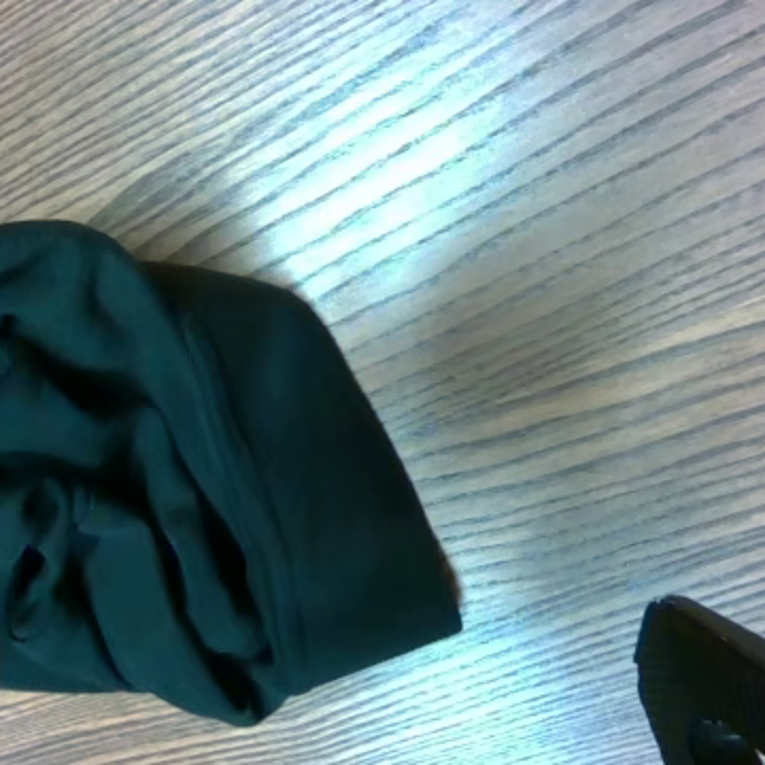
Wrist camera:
Q: With 100 mm more along my pointing direction, would I still be short of the black garment @ (88, 447)? Return a boolean.
A: True
Q: Operator check: the black garment @ (88, 447) left or right of TCP? Answer in a sentence.
A: Relative to the end effector, the black garment @ (88, 447) falls on the left.
